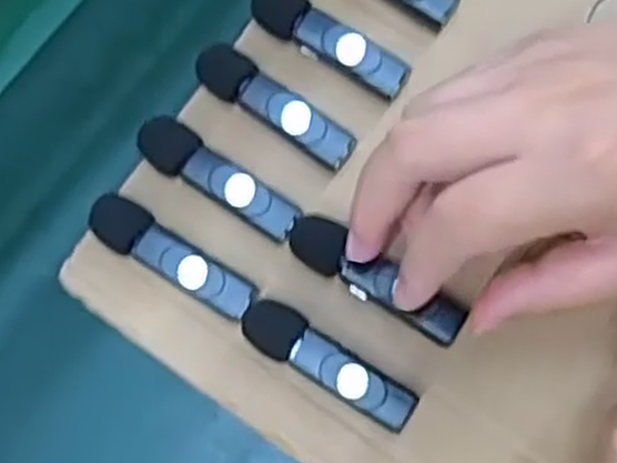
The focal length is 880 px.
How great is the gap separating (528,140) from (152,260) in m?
0.14

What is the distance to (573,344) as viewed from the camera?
306 mm

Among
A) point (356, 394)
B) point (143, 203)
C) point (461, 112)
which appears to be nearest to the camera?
point (461, 112)

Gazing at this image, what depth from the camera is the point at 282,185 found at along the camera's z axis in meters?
0.33

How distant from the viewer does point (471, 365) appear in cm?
30.7

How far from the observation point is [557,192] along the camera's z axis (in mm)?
236

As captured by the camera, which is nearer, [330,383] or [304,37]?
[330,383]

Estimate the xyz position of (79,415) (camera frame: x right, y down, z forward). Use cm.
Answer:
(-8.1, 6.5, 31.3)

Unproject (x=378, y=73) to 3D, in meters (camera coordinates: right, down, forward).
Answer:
(0.026, -0.059, 0.328)

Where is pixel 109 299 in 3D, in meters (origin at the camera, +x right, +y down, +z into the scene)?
(-0.072, 0.025, 0.321)

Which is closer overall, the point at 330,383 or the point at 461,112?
the point at 461,112

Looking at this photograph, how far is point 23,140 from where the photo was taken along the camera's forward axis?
340mm

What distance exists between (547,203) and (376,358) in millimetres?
99

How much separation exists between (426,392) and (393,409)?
17 millimetres

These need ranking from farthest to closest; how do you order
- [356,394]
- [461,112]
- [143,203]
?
[143,203], [356,394], [461,112]

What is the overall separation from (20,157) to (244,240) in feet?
0.31

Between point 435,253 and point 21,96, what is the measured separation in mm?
183

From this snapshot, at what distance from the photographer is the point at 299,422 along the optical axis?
0.31 metres

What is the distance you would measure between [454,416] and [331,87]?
13.0 cm

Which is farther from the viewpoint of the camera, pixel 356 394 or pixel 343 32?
pixel 343 32

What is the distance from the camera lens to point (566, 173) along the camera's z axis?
0.23 m

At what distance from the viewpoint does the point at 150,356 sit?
31.6cm

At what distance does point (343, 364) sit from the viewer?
29.5 cm
